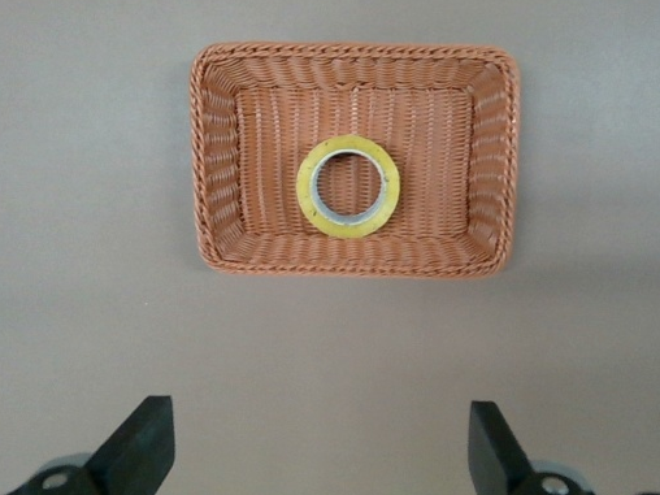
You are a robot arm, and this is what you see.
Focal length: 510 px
Would placing the tape require more free space than placing the brown basket at (441, 105)?
[A] no
[B] yes
A
To drag the brown basket at (441, 105) away from the centre of the photo, which way should it be pulled, left or right?
[A] left
[B] right
B
When packing a bag, which of the brown basket at (441, 105) or the tape is the less bulky item to fit in?
[A] the brown basket
[B] the tape
B
